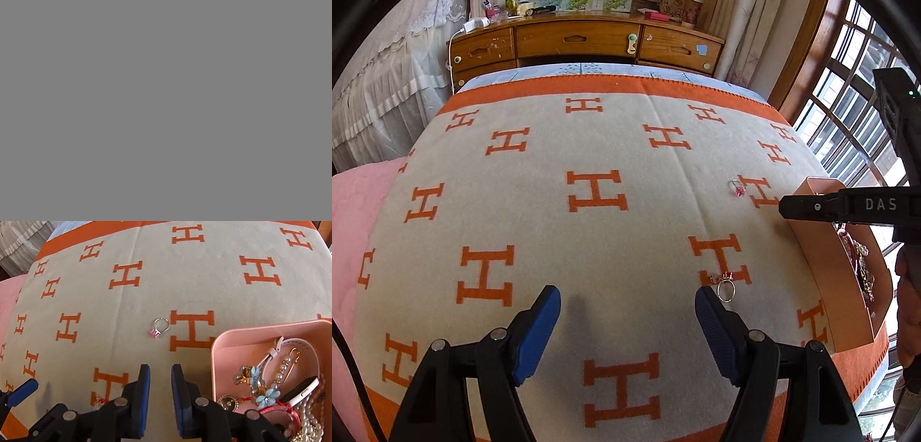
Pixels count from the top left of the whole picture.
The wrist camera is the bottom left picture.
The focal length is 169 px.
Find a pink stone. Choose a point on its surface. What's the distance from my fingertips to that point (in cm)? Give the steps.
Where the fingertips would meet: at (161, 371), depth ≈ 12.9 cm
Pink stone: at (159, 326), depth ≈ 17.9 cm
Forward = object depth - fingertip depth = 17.9 - 12.9 = 5.0 cm
Right of the fingertips ≈ -0.1 cm
Down from the fingertips ≈ -3.5 cm
Total distance = sqrt(forward^2 + right^2 + down^2) = sqrt(5.0^2 + (-0.1)^2 + (-3.5)^2) = 6.1 cm
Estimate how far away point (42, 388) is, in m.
0.197
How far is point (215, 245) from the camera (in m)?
0.199
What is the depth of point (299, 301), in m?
0.142
